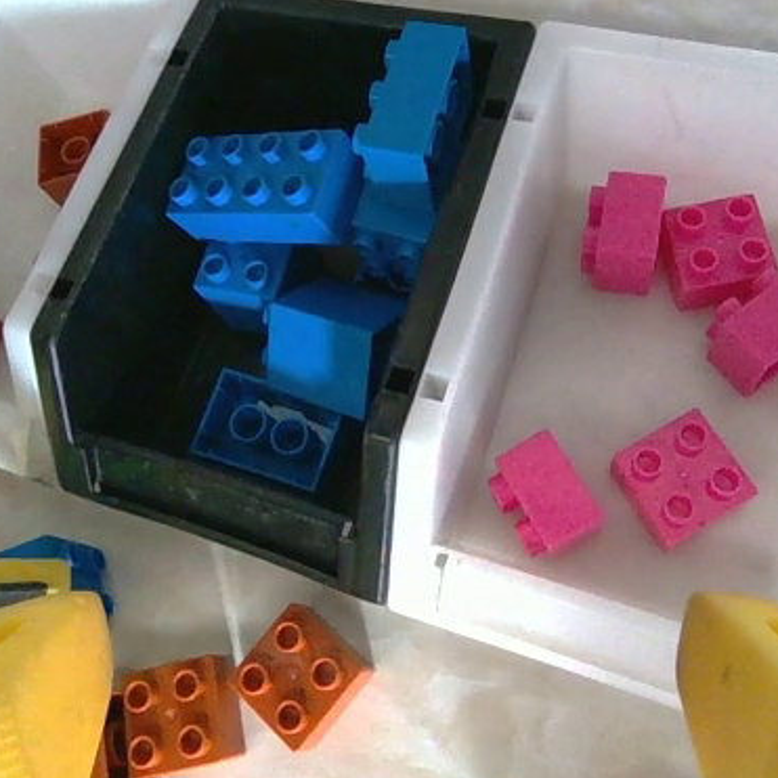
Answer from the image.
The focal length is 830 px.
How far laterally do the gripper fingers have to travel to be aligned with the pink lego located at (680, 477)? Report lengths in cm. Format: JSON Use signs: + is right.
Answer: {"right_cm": 9}
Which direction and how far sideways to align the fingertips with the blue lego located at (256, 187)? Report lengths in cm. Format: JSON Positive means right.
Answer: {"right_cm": -4}
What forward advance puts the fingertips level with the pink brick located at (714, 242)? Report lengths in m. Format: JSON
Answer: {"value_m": 0.20}
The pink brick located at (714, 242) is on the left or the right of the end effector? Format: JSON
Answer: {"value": "right"}
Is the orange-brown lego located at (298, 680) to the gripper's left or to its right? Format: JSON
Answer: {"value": "left"}
